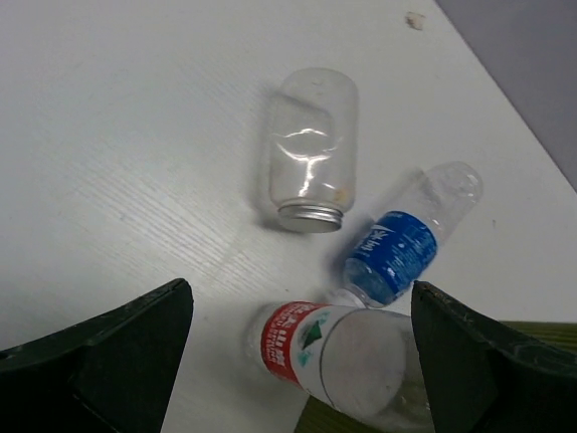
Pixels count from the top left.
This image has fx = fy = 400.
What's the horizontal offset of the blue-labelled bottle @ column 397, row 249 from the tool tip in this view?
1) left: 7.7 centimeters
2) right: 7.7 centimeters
2)

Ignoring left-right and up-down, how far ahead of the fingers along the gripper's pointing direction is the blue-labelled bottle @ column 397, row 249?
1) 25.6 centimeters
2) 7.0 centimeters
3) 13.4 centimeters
3)

